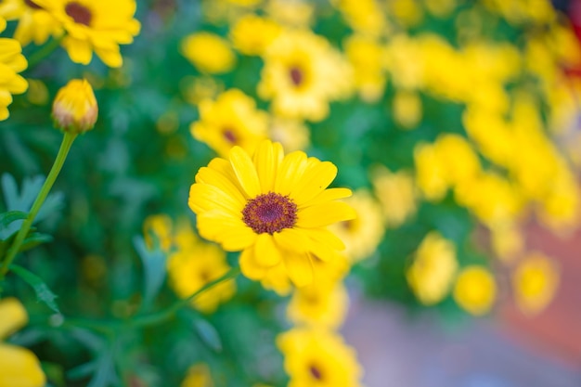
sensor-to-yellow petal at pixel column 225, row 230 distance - 25 centimeters.
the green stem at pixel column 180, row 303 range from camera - 29 centimeters.
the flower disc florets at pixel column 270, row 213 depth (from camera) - 26 centimeters.
